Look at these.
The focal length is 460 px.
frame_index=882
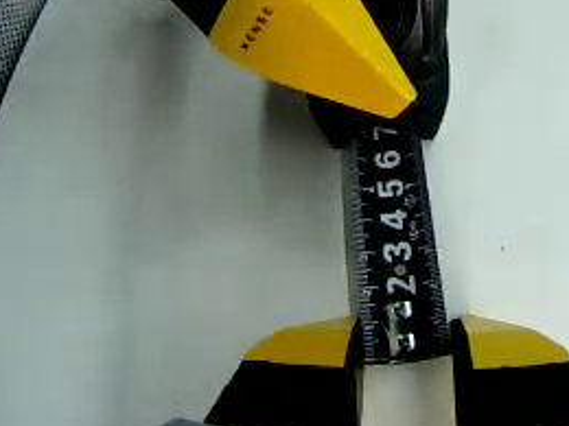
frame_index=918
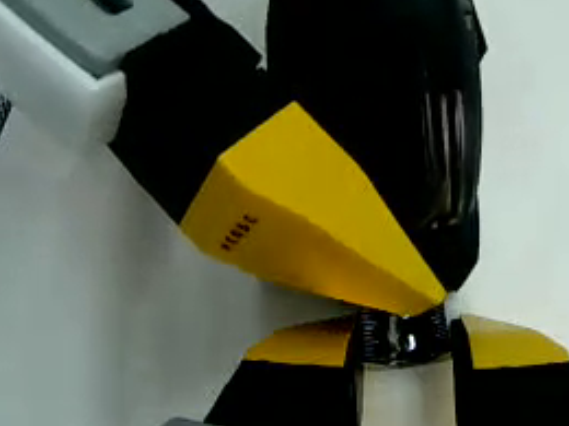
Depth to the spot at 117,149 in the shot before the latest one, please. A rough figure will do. Around 186 millimetres
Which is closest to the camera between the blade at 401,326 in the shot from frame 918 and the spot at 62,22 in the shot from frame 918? The spot at 62,22 in the shot from frame 918
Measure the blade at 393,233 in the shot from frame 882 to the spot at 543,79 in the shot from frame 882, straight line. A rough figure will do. Around 89 millimetres
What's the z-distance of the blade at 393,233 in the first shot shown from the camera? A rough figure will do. Around 121 millimetres
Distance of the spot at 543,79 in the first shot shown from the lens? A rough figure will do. Around 146 millimetres
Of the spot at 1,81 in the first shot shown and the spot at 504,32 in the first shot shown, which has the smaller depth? The spot at 504,32 in the first shot shown
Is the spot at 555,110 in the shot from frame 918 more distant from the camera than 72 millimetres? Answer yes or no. Yes
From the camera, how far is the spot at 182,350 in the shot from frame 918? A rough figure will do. Around 151 millimetres
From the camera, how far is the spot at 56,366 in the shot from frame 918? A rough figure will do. Around 161 millimetres
